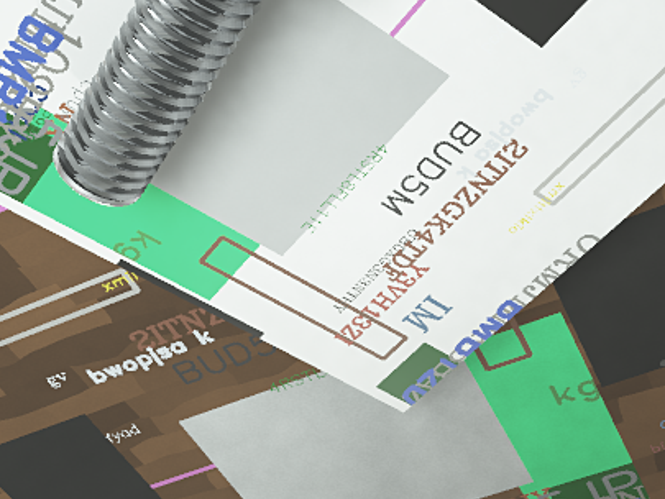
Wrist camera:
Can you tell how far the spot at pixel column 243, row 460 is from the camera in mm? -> 343 mm
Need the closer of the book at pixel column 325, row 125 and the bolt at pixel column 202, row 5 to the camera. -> the bolt
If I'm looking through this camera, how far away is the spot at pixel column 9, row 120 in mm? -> 242 mm
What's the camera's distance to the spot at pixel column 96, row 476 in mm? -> 347 mm
